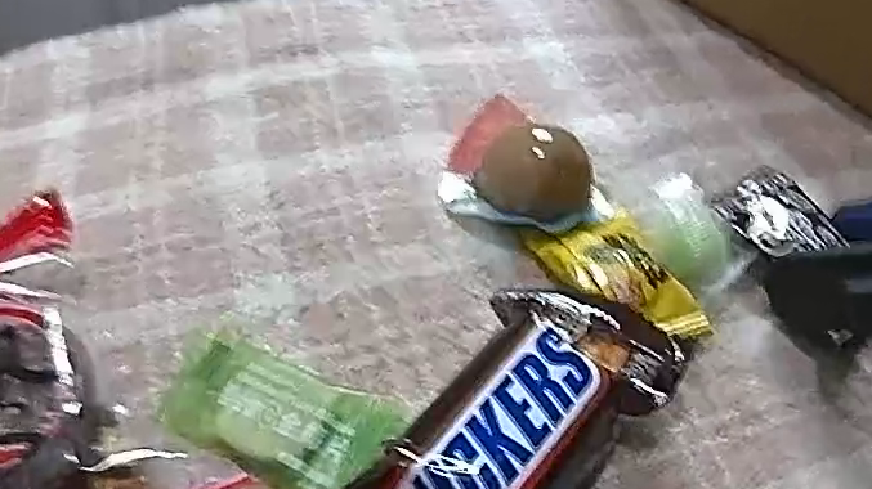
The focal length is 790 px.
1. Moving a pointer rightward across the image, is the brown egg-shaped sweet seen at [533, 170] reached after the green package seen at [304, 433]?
yes
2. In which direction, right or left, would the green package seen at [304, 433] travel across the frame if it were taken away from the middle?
left
